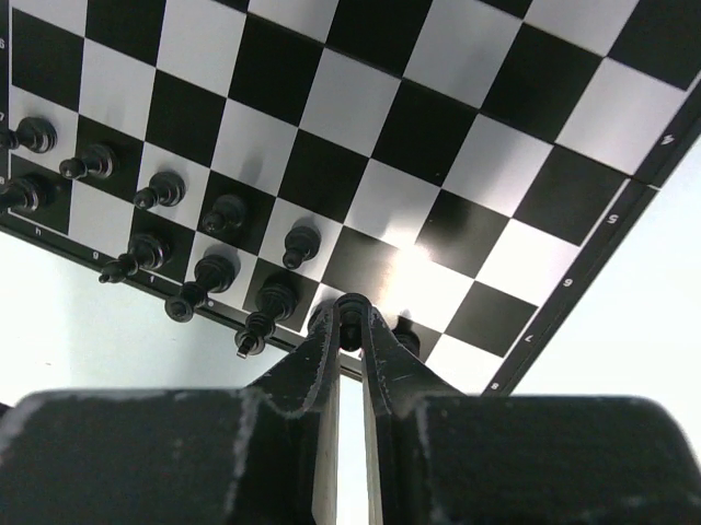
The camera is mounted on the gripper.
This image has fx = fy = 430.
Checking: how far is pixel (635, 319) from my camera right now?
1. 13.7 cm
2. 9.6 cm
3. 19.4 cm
3
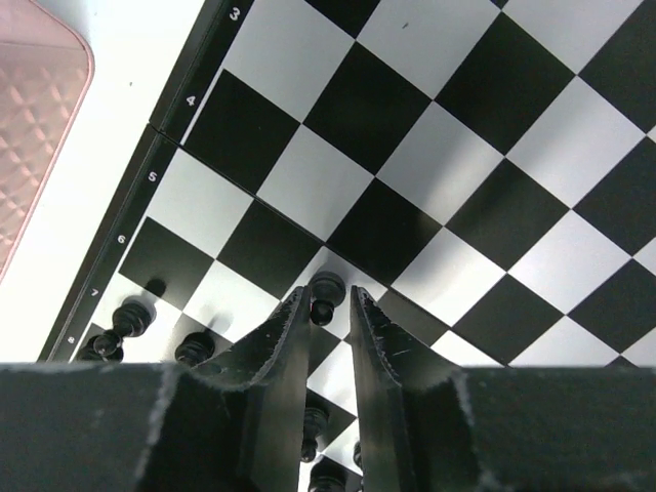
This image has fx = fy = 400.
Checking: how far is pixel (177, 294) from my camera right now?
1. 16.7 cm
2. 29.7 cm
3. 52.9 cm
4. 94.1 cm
1
